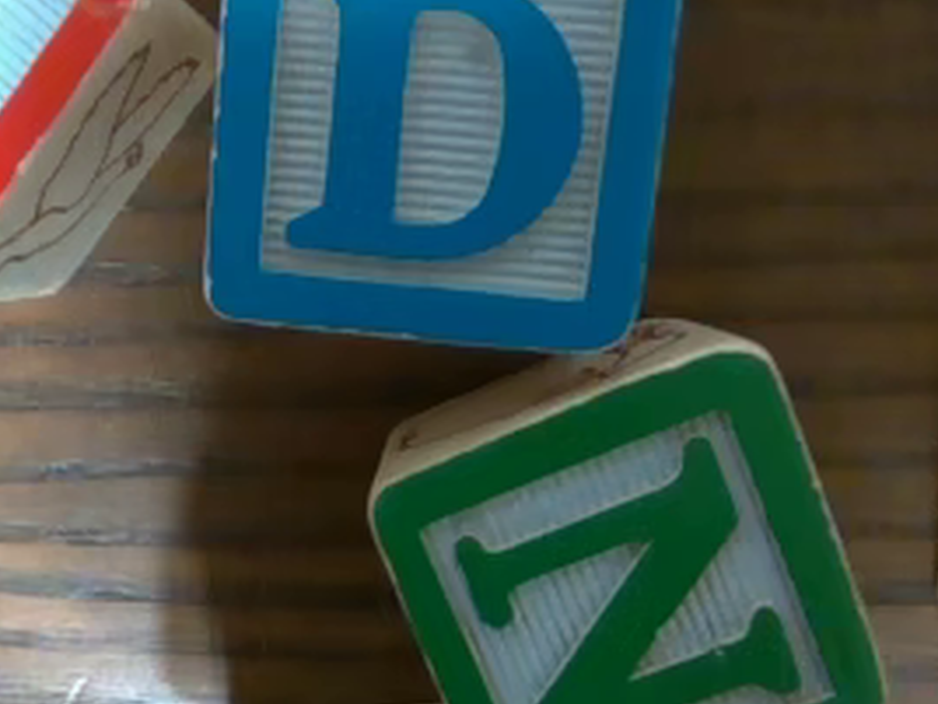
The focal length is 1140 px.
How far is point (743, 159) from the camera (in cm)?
10.2
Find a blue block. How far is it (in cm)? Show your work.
Pixel: (453, 8)
Endpoints: (218, 93), (665, 122)
Size in pixels = √((665 − 218)² + (122 − 93)²) = 448 px
True size ≈ 3.0 cm
Depth = focal length × true size ÷ size in pixels = 1140 × 3.0 ÷ 448 = 7.6 cm
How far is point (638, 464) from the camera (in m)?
0.078
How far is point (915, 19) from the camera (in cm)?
9.8
